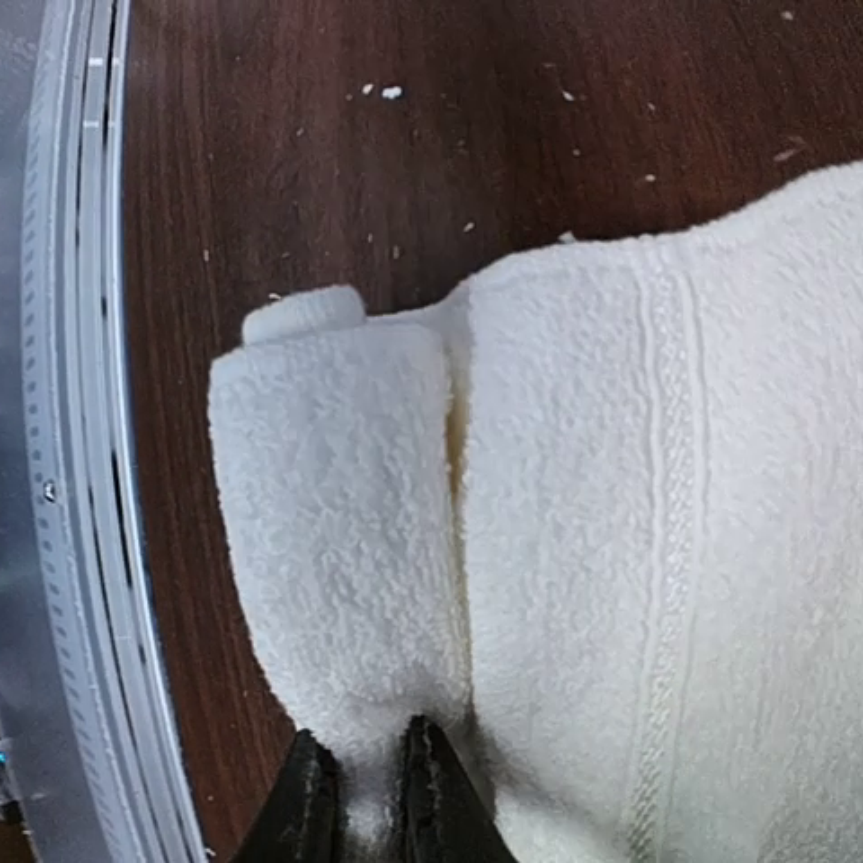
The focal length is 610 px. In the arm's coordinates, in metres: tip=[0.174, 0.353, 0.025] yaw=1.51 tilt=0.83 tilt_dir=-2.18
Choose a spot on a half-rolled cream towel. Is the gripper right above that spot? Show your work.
Half-rolled cream towel: pixel (328, 405)
Where the gripper would land: (441, 714)
Error right in the image: about 0.003 m
Error up in the image: about 0.058 m
Image right, in the arm's axes = (cos(yaw), sin(yaw)) = (cos(1.51), sin(1.51)) = (0.061, 0.998)
Image up, in the arm's axes = (-sin(yaw), cos(yaw)) = (-0.998, 0.061)
Move = error right * image right + error up * image up = 0.003 * (0.061, 0.998) + 0.058 * (-0.998, 0.061) = (-0.058, 0.007) m
Goal = tip + move = (0.174, 0.353) + (-0.058, 0.007) = (0.116, 0.360) m
Distance to move = sqrt((-0.058)^2 + 0.007^2) = 0.058 m
Lined up (within 0.02 m)? 0.058 >= 0.02, so no
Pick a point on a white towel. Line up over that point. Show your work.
White towel: pixel (691, 412)
Where the gripper would land: (441, 714)
Error right in the image: about 0.046 m
Error up in the image: about 0.056 m
Image right, in the arm's axes = (cos(yaw), sin(yaw)) = (cos(1.51), sin(1.51)) = (0.061, 0.998)
Image up, in the arm's axes = (-sin(yaw), cos(yaw)) = (-0.998, 0.061)
Move = error right * image right + error up * image up = 0.046 * (0.061, 0.998) + 0.056 * (-0.998, 0.061) = (-0.053, 0.049) m
Goal = tip + move = (0.174, 0.353) + (-0.053, 0.049) = (0.121, 0.402) m
Distance to move = sqrt((-0.053)^2 + 0.049^2) = 0.072 m
Lined up before the move (within 0.02 m)? 0.072 >= 0.02, so no
